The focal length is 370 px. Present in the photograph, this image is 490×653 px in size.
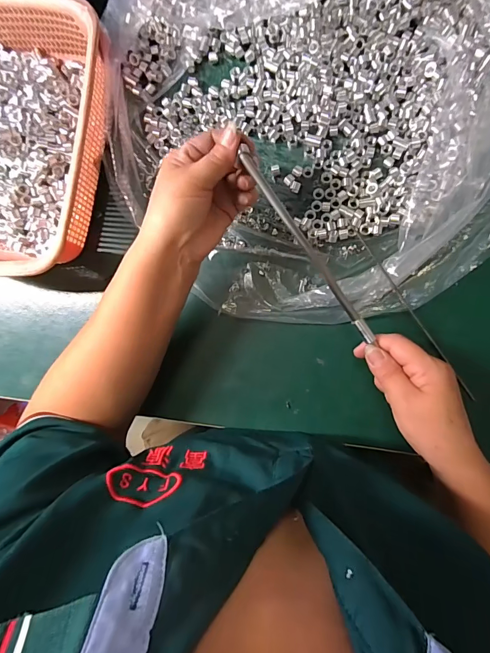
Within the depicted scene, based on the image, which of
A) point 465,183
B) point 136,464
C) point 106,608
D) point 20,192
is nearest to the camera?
point 106,608

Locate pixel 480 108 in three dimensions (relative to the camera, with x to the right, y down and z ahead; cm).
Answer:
(23.1, -21.3, 32.8)

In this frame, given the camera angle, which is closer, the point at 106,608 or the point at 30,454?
the point at 106,608

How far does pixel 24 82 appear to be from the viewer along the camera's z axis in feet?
1.376

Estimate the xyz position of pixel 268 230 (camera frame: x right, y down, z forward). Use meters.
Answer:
(0.028, -0.108, 0.400)

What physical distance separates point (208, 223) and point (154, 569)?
0.810 ft

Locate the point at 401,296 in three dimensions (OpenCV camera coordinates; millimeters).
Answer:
(165, -34, 374)

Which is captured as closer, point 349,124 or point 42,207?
point 349,124

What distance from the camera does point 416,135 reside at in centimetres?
36.1

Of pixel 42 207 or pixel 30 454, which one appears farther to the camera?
pixel 42 207

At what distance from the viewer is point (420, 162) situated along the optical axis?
1.175 ft

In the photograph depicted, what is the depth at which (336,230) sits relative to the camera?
38.3 cm

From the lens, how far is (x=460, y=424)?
29.7 cm

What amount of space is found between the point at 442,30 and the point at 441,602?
47.8cm

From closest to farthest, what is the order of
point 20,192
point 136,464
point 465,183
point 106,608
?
point 106,608
point 136,464
point 465,183
point 20,192

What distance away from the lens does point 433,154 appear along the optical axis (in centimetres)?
35.4

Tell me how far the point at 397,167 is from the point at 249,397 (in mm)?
293

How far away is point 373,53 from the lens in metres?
0.371

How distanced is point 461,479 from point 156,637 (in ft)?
0.821

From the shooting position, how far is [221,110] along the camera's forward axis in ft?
1.325

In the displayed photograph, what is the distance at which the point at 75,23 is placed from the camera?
37.7 centimetres

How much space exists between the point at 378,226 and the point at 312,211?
72mm

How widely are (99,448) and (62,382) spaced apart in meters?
0.081
